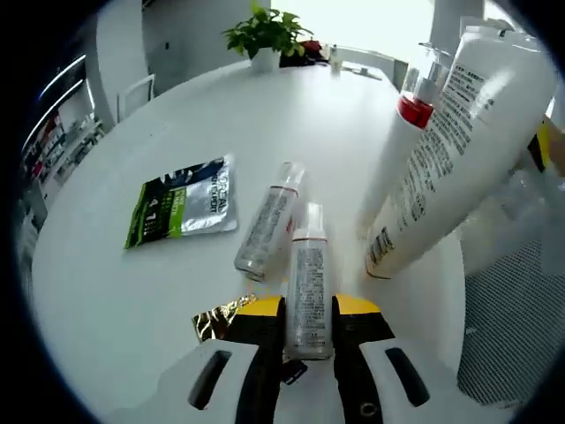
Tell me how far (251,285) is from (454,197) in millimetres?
149

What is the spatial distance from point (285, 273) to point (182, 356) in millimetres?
123

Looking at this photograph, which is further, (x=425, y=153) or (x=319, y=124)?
(x=319, y=124)

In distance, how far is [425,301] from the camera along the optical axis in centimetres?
13.5

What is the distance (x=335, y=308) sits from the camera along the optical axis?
0.310 feet

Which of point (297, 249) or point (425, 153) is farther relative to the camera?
point (297, 249)

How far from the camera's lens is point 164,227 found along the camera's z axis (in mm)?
168

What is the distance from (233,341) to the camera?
0.209 feet

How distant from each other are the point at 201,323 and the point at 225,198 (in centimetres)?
13.2

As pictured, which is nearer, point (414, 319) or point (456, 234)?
point (414, 319)

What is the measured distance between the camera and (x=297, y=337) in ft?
0.283

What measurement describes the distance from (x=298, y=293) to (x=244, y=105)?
42.2cm

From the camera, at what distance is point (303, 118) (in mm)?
318

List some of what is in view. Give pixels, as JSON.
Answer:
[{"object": "potted plant", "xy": [265, 35]}, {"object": "white cap", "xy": [310, 223]}, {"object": "large white tube", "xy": [468, 150]}]

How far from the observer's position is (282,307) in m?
0.101

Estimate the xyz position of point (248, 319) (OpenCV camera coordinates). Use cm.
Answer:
(-2.6, 5.1, 8.1)

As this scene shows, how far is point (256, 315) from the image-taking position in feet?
0.275

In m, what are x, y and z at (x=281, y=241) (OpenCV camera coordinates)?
(-0.015, 0.019, 0.145)
